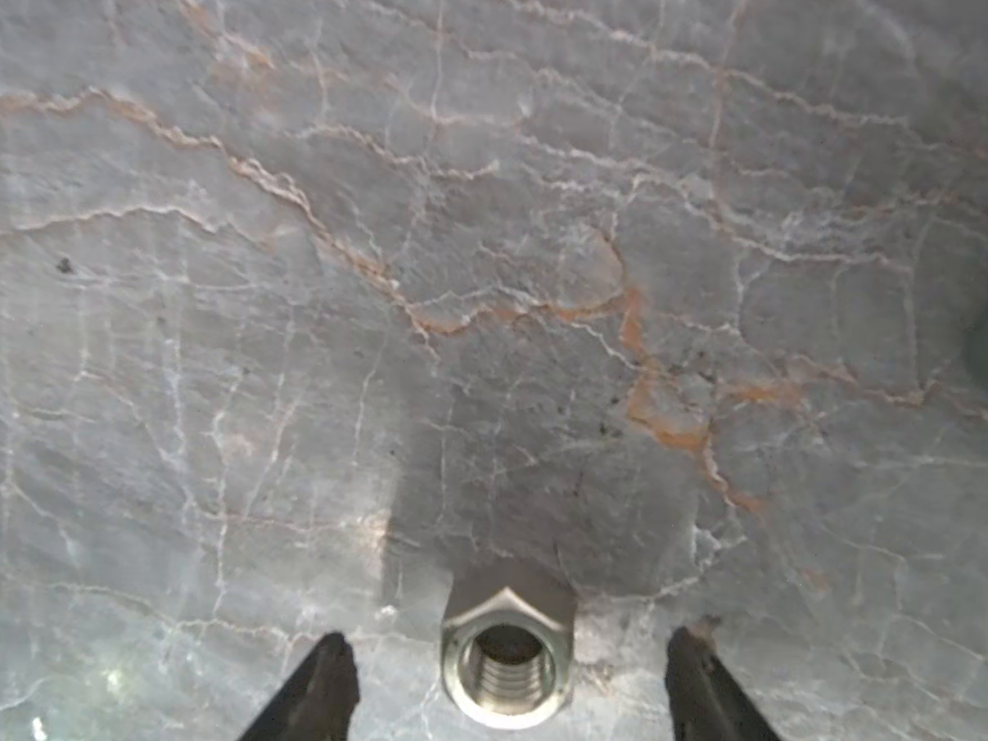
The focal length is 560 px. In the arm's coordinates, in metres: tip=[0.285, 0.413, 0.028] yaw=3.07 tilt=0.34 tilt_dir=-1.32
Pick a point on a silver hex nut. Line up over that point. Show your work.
Silver hex nut: pixel (507, 670)
Spot straight below the gripper: (506, 614)
Gap right in the picture ≈ 0.001 m
Gap up in the picture ≈ -0.009 m
Picture right, in the arm's axes = (cos(yaw), sin(yaw)) = (cos(3.07), sin(3.07)) = (-0.997, 0.072)
Picture up, in the arm's axes = (-sin(yaw), cos(yaw)) = (-0.072, -0.997)
Move = gap right × picture right + gap up × picture up = 0.001 × (-0.997, 0.072) + (-0.009) × (-0.072, -0.997) = (0.000, 0.009) m
New position = tip + move = (0.285, 0.413) + (0.000, 0.009) = (0.285, 0.422) m
Length of the move = √(0.000² + 0.009²) = 0.009 m
Lined up to begin with (within 0.02 m)? 0.009 < 0.02, so yes
